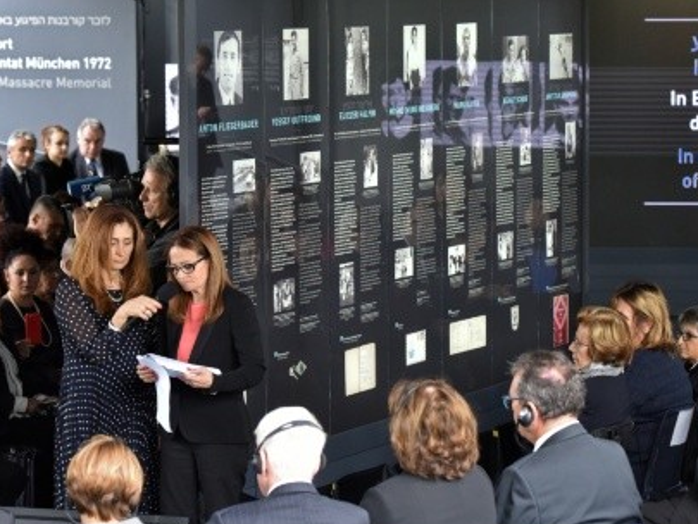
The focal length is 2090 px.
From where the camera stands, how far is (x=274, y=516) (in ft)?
18.6

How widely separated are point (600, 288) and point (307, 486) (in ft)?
25.3

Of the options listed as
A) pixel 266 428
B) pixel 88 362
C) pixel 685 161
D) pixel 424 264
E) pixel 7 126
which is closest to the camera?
pixel 266 428

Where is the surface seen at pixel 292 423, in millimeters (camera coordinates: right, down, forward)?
(-156, 443, 5762)

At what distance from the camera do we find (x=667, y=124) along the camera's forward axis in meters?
13.4

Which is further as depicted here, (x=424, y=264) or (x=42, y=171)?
(x=42, y=171)

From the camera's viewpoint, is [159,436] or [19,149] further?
[19,149]

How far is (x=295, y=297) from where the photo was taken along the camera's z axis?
951cm

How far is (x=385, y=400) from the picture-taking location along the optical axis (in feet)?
34.2

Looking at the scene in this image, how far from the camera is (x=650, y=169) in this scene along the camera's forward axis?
13.4 m

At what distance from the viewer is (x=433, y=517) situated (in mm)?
5874

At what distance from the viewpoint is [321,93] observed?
959 cm

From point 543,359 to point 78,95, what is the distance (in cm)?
1063

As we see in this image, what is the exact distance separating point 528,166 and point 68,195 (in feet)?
9.67

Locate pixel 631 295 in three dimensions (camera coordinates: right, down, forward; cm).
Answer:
(121, 14, 894)

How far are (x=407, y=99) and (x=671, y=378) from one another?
95.9 inches

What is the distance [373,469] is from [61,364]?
1541 millimetres

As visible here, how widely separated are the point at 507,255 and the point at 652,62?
8.30 ft

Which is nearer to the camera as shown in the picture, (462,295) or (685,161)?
(462,295)

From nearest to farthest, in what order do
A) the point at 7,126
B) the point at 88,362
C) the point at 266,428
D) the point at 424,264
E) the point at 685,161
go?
the point at 266,428 → the point at 88,362 → the point at 424,264 → the point at 685,161 → the point at 7,126

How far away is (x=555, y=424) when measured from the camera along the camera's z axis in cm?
611

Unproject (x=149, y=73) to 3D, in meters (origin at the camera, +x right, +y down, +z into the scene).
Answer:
(-1.54, -1.46, 16.20)

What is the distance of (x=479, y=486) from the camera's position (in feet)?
19.5
